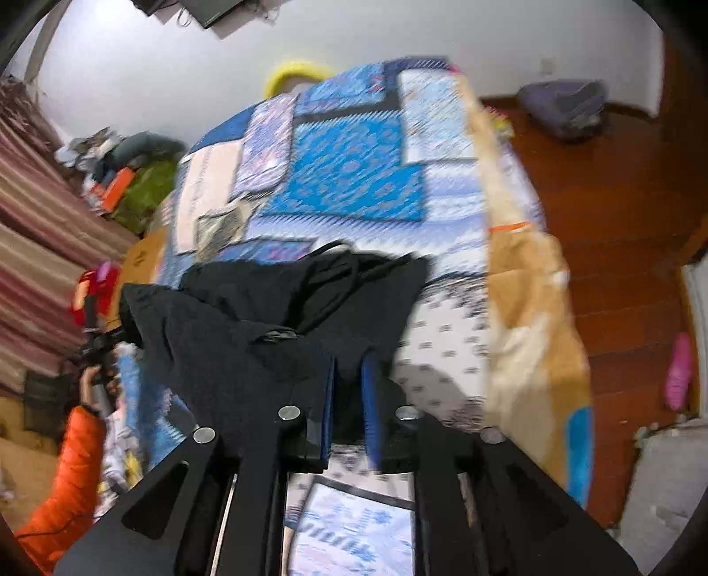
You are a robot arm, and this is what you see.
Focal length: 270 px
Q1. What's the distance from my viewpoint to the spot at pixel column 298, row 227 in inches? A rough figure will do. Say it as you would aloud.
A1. fifteen inches

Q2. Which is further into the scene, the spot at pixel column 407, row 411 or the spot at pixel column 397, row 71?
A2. the spot at pixel column 397, row 71

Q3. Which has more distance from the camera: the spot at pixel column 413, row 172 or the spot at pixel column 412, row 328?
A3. the spot at pixel column 413, row 172

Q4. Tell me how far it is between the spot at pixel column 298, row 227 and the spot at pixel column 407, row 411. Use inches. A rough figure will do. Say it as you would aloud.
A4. thirteen inches

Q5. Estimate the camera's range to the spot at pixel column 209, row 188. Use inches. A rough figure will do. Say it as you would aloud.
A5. twenty-two inches

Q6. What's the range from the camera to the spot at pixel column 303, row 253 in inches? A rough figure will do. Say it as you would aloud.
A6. fourteen inches

